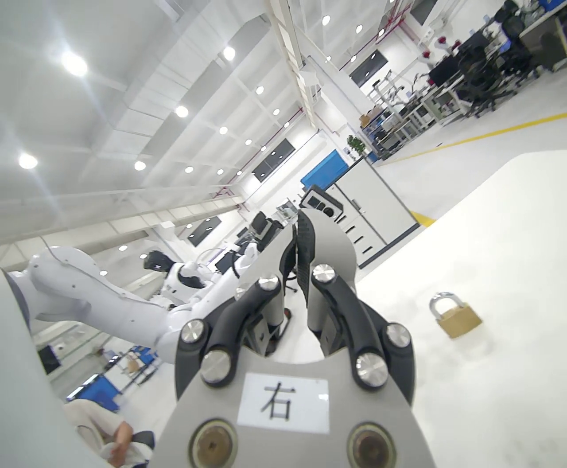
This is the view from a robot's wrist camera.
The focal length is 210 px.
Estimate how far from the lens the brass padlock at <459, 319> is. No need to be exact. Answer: 25 cm
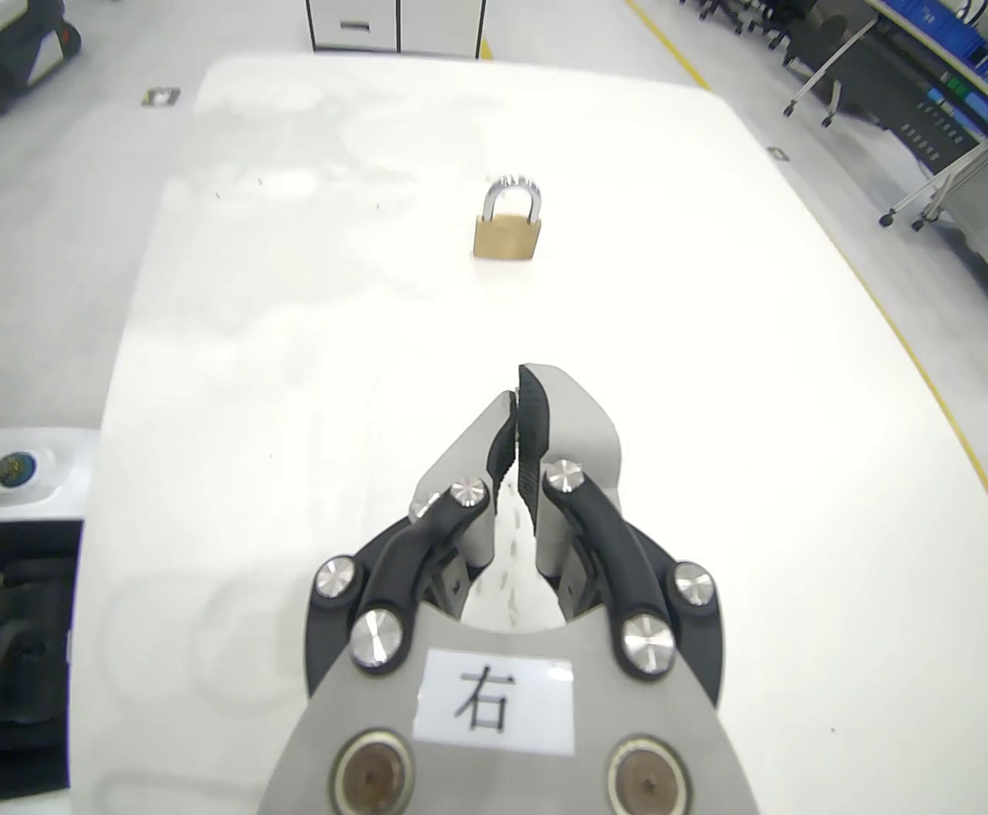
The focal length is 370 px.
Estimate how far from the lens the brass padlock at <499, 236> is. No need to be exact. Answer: 25 cm
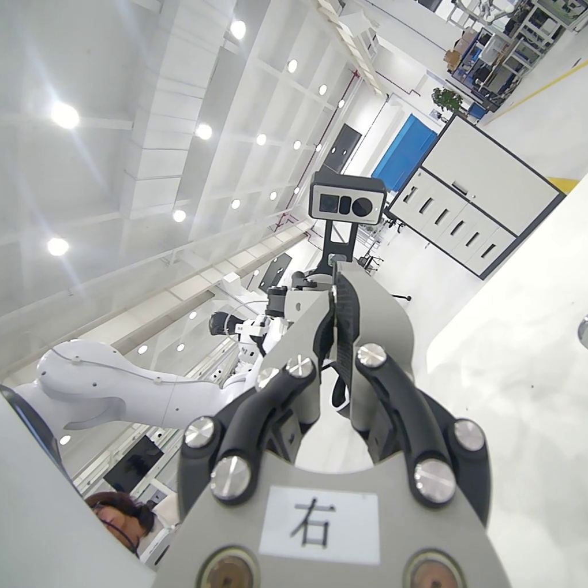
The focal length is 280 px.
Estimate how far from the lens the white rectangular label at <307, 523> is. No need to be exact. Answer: 5 cm
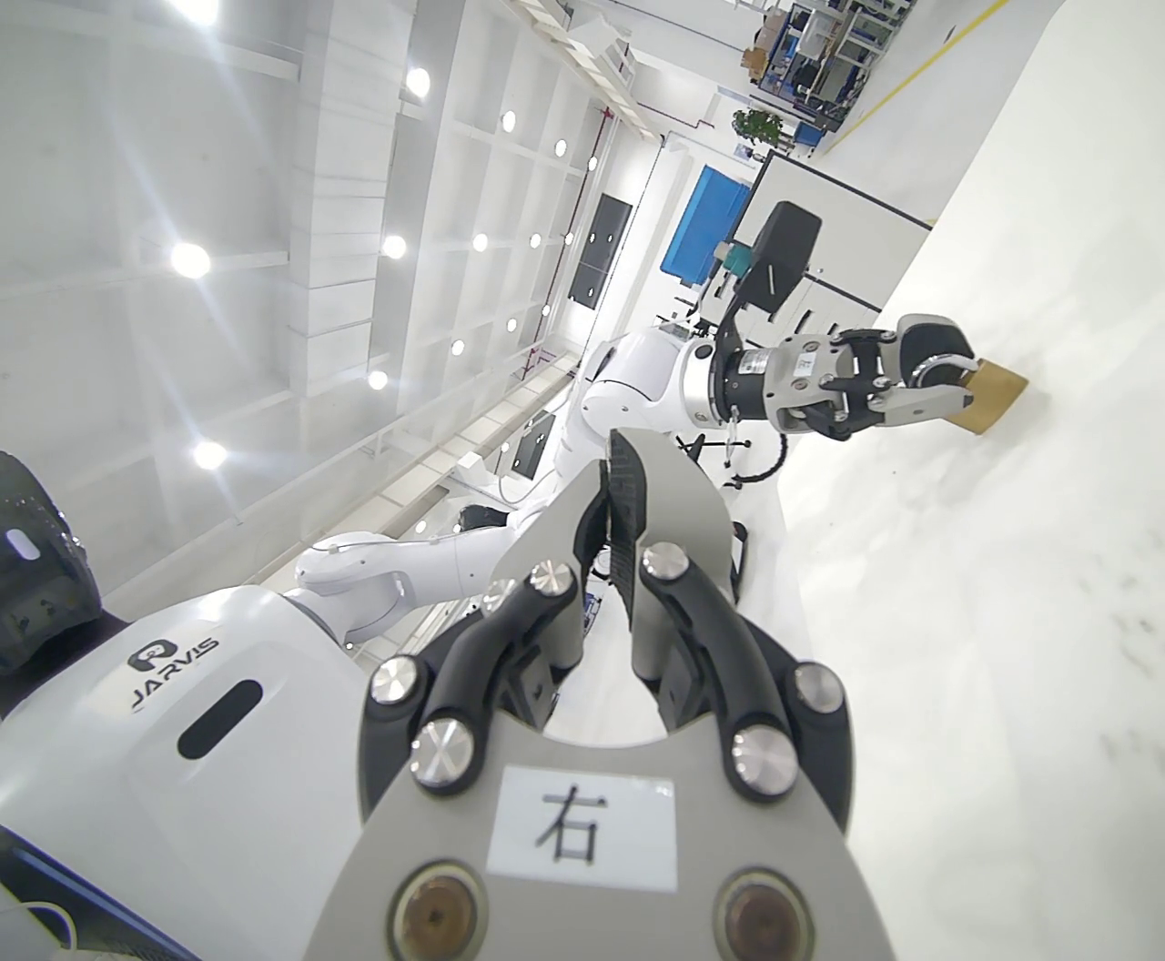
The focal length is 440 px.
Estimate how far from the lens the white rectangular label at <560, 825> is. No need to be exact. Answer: 5 cm
